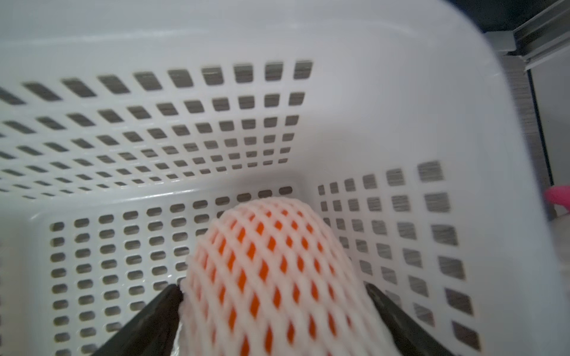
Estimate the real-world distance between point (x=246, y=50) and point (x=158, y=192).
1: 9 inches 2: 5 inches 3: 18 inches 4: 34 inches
2
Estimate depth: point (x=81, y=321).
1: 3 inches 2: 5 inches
2
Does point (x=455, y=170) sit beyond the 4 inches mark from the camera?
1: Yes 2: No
2
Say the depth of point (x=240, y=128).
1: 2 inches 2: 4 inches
2
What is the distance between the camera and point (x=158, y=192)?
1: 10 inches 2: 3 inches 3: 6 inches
3
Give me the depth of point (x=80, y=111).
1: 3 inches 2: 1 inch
1
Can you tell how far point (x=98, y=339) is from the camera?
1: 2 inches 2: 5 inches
2
